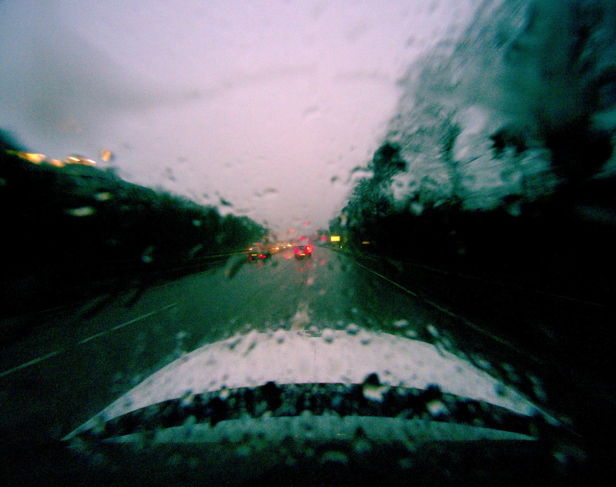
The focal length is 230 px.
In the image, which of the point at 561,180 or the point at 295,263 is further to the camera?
the point at 295,263

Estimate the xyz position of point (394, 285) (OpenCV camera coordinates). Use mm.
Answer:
(3218, 1528, 8533)

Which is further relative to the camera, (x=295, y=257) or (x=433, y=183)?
(x=295, y=257)

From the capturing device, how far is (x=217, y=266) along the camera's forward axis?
63.5 ft

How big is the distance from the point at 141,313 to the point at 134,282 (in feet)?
21.7

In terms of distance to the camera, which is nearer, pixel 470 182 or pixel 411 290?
pixel 411 290

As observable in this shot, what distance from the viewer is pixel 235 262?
20.2 meters

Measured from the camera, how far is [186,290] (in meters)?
8.62

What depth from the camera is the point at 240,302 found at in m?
6.39

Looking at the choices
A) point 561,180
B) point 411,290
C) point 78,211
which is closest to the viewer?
point 411,290

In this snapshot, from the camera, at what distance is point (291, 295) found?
23.1 ft

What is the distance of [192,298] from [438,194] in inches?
614

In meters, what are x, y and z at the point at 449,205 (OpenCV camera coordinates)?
(10.98, -2.94, 17.75)

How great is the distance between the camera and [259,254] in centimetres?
2046

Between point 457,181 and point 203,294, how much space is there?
18.3 metres

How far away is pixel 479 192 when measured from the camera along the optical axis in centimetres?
1271

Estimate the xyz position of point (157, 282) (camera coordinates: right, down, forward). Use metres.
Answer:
(-7.51, 1.92, 11.73)

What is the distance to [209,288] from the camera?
8.76m

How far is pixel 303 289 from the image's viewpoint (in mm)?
7756

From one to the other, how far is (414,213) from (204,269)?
27.0 metres

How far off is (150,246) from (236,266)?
25.9 m

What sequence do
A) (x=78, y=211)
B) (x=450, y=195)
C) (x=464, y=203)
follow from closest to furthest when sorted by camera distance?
(x=450, y=195) < (x=464, y=203) < (x=78, y=211)

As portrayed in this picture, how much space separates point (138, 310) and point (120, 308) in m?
0.78
